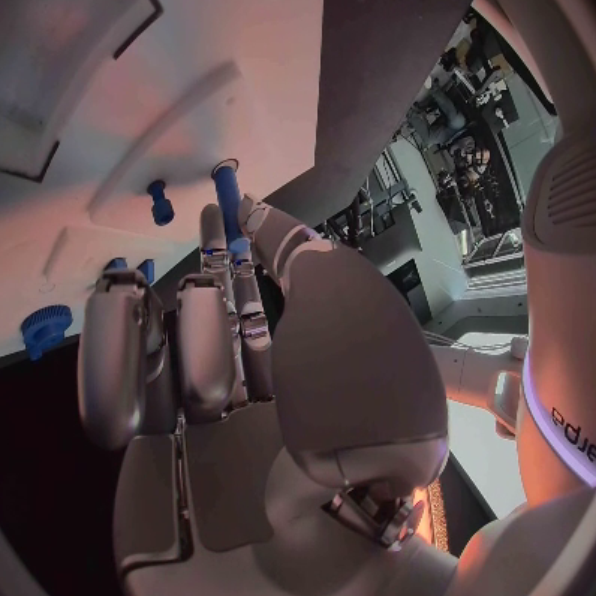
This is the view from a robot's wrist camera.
Query: Tell me if the point at (295, 89) is farther away than the point at (159, 144). Yes or no?
Result: yes
Query: Give the depth of the point at (415, 250) relative to the camera. Answer in a sentence.
Result: The point at (415, 250) is at a depth of 133.6cm.
Query: The point at (354, 147) nearer to the lens than the point at (297, 75)? Yes or no?
Result: no
Query: distance from camera to the point at (291, 90)? Answer in a sentence.
Result: The picture puts the point at (291, 90) at a depth of 10.1cm.
Query: Tell me the distance from the viewpoint to the point at (234, 104). Answer in a sentence.
Result: Along the camera's viewing axis, the point at (234, 104) is 8.5cm out.
Query: Could you tell me how far apart the point at (415, 250) and the point at (159, 144) really are? Answer in a sentence.
Result: As the crow flies, the point at (415, 250) to the point at (159, 144) is 159.1cm.
